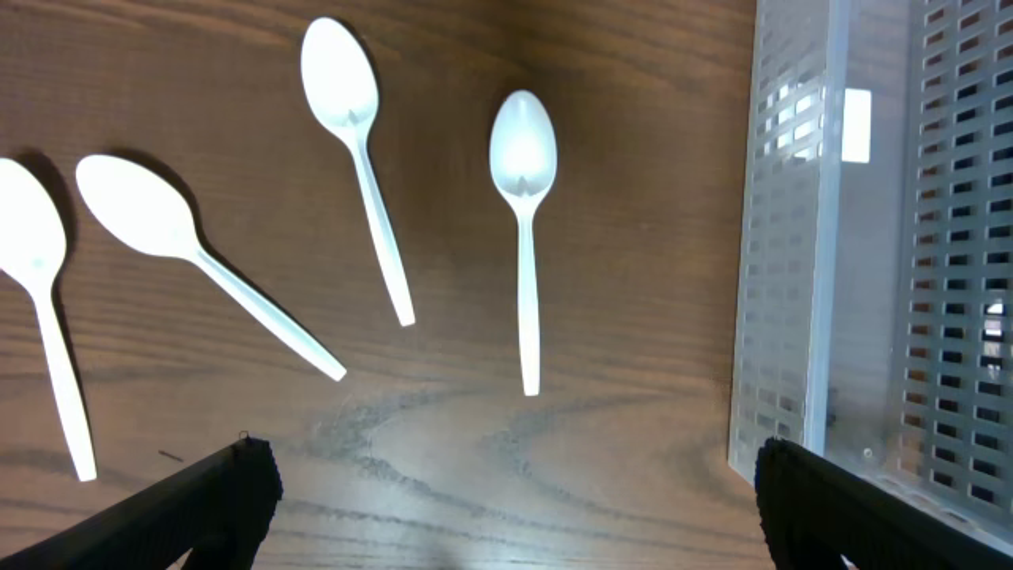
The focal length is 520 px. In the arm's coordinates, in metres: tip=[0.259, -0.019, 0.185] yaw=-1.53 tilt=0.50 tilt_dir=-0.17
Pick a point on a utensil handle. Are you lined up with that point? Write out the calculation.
Utensil handle: at (279, 323)
Where the gripper would land: (467, 357)
Error right in the picture ≈ -0.103 m
Error up in the picture ≈ 0.018 m
Picture right, in the arm's axes = (cos(yaw), sin(yaw)) = (cos(-1.53), sin(-1.53)) = (0.041, -0.999)
Picture up, in the arm's axes = (-sin(yaw), cos(yaw)) = (0.999, 0.041)
Move = error right × picture right + error up × picture up = -0.103 × (0.041, -0.999) + 0.018 × (0.999, 0.041) = (0.014, 0.104) m
Target = tip + move = (0.259, -0.019) + (0.014, 0.104) = (0.273, 0.085) m
Length of the move = √(0.014² + 0.104²) = 0.105 m
Lined up (within 0.02 m)? 0.105 ≥ 0.02, so no
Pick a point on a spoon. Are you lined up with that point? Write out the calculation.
Spoon: at (138, 206)
Where the gripper would land: (467, 357)
Error right in the picture ≈ -0.175 m
Error up in the picture ≈ 0.080 m
Picture right, in the arm's axes = (cos(yaw), sin(yaw)) = (cos(-1.53), sin(-1.53)) = (0.041, -0.999)
Picture up, in the arm's axes = (-sin(yaw), cos(yaw)) = (0.999, 0.041)
Move = error right × picture right + error up × picture up = -0.175 × (0.041, -0.999) + 0.080 × (0.999, 0.041) = (0.073, 0.178) m
Target = tip + move = (0.259, -0.019) + (0.073, 0.178) = (0.332, 0.159) m
Length of the move = √(0.073² + 0.178²) = 0.192 m
Lined up (within 0.02 m)? 0.192 ≥ 0.02, so no
